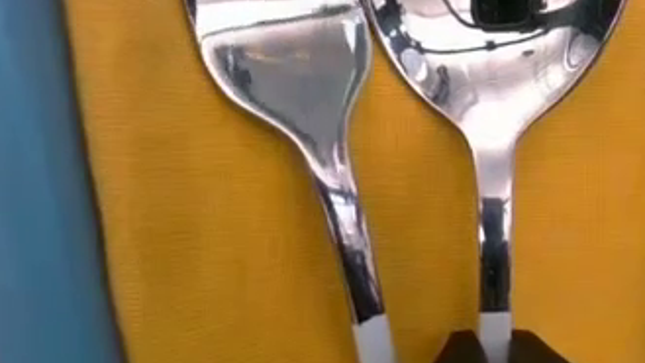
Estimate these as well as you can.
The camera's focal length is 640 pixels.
what depth is the surface at column 479, row 303 at
a: 19.7 centimetres b: 39.2 centimetres c: 5.0 centimetres d: 9.9 centimetres
Answer: d
is the surface at column 602, row 283 further away than 4.6 centimetres from cam
a: Yes b: No
Answer: a
How far does the camera sit from the surface at column 351, row 362?
a: 6.4 centimetres b: 9.8 centimetres
Answer: b
The surface at column 451, row 212: more than 23 centimetres from the lens or not?
a: No b: Yes
Answer: a
For this image, determine the depth of the surface at column 202, row 48.
a: 8.7 centimetres b: 14.8 centimetres
Answer: a
I want to know how far the surface at column 542, row 350 is from the camera.
a: 21.5 centimetres b: 9.0 centimetres c: 5.8 centimetres d: 13.9 centimetres
Answer: b
